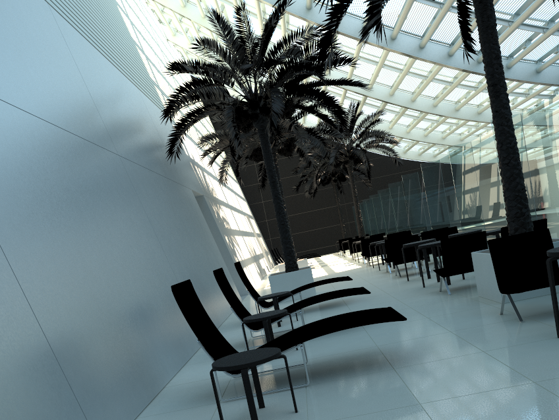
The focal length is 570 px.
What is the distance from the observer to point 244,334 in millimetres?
6947

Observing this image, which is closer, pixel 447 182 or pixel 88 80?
pixel 88 80

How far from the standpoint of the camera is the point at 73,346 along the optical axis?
466 cm

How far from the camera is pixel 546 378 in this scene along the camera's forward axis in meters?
3.97

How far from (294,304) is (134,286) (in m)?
2.49

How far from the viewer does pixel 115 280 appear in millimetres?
6444

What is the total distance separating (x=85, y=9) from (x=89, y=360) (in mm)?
9693

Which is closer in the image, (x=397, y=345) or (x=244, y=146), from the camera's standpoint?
(x=397, y=345)

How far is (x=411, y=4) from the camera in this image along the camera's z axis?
55.7 ft

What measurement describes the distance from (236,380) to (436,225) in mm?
11019

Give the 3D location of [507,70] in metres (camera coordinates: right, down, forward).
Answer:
(7.33, -4.37, 19.58)

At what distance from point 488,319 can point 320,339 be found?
2.10m

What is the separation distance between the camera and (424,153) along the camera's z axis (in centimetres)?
3773

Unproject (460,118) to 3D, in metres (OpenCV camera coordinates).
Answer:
(7.73, -3.81, 25.64)

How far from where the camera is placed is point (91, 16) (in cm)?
1293

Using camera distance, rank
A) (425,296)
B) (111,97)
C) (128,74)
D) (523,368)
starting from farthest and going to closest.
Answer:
(128,74) > (111,97) > (425,296) > (523,368)

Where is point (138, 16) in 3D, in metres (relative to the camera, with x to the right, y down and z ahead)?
(-5.20, -6.95, 22.68)

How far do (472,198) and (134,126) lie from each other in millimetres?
7368

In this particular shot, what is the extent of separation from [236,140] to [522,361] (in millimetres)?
8324

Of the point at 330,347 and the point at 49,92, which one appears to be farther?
the point at 49,92

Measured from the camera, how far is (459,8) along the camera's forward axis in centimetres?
972

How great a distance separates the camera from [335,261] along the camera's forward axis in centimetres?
2705

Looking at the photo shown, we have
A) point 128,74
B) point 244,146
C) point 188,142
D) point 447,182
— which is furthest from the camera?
point 188,142
